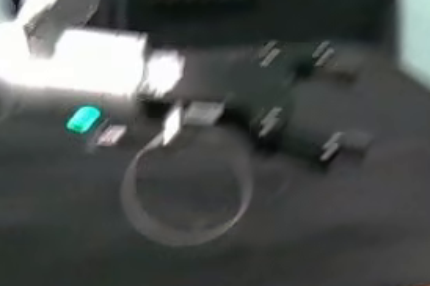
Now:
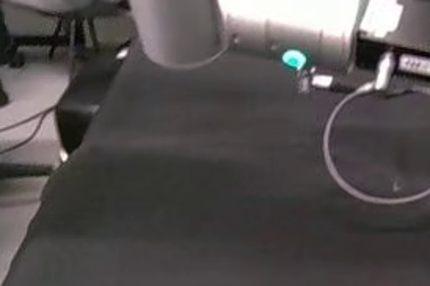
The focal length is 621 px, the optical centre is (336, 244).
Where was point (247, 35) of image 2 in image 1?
[30, 102]
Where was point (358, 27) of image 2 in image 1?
[141, 86]
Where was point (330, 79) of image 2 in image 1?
[119, 134]
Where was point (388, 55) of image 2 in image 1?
[177, 108]
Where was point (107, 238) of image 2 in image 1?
out of view
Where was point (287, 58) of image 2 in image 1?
[77, 121]
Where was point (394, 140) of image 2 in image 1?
[188, 182]
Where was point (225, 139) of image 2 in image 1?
[15, 203]
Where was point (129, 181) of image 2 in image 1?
out of view
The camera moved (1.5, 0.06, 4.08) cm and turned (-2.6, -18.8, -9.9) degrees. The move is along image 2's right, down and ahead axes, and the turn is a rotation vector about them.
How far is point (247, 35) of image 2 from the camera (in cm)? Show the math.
Match in image 1: (30, 102)
Lens distortion: small
Without the rotation = (30, 102) rotated by (2.6, 18.8, 9.9) degrees = (280, 56)
Disparity in x = 280 - 247 = 33 px
Pixels from centre = 280 - 336 = -56 px
Depth = (focal length · move right - pixels from centre · move ahead) / disparity = (621 · 1.5 - (-56) · 4.08) / 33 = (931.5 - (-228.48)) / 33 = 1159.98 / 33 = 35.2 cm
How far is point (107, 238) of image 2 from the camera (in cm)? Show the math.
Match in image 1: out of view, so can't triangulate
Depth ≈ 38.5 cm
